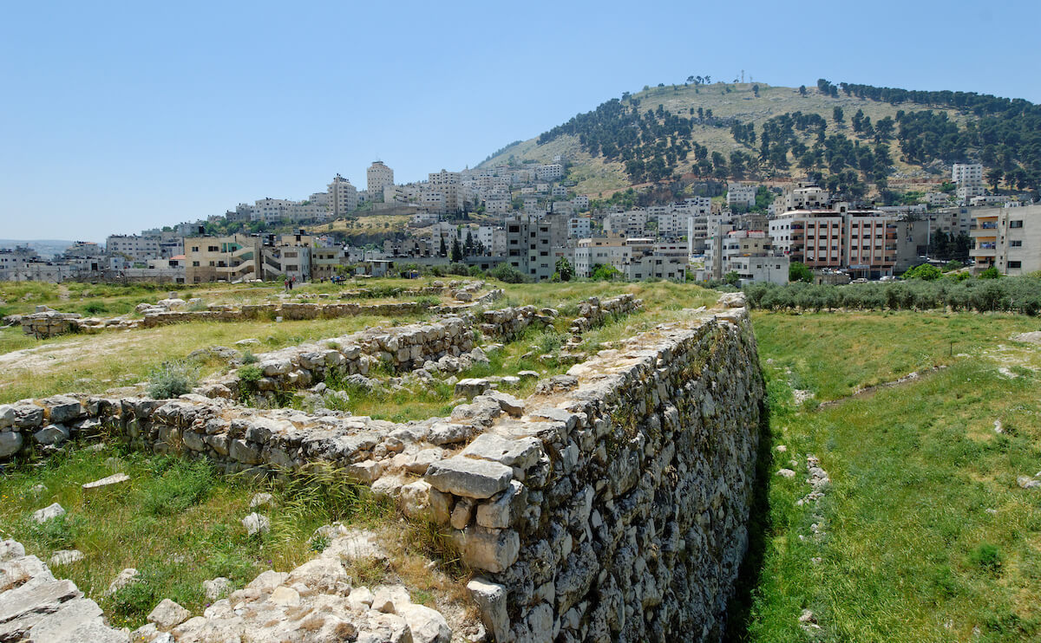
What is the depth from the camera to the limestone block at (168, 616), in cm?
412.1
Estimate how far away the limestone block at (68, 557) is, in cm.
501.0
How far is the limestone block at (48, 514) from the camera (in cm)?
578.1
